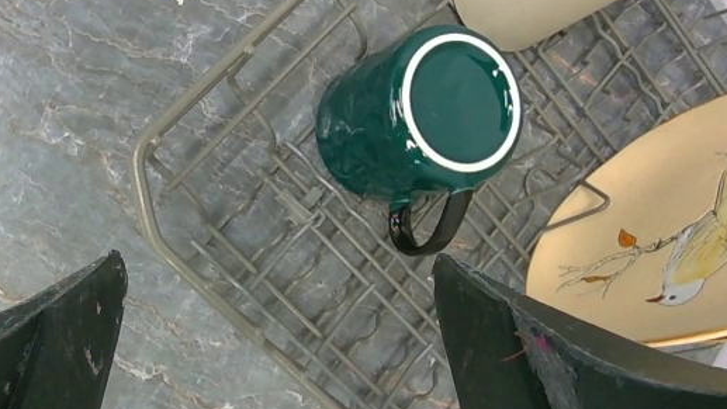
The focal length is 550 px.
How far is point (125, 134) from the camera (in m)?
0.31
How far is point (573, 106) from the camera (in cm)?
41.3
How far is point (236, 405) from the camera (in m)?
0.32
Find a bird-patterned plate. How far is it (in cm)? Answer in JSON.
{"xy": [646, 269], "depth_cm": 31.6}
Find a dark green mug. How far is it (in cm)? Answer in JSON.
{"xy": [421, 121], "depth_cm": 26.1}
